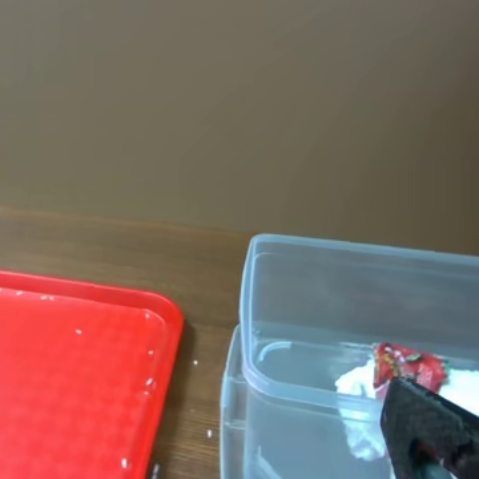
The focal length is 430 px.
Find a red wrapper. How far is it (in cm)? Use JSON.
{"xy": [406, 363], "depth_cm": 34.0}
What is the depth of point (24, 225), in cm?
61.7
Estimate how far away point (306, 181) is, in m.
0.58
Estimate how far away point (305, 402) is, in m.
0.21
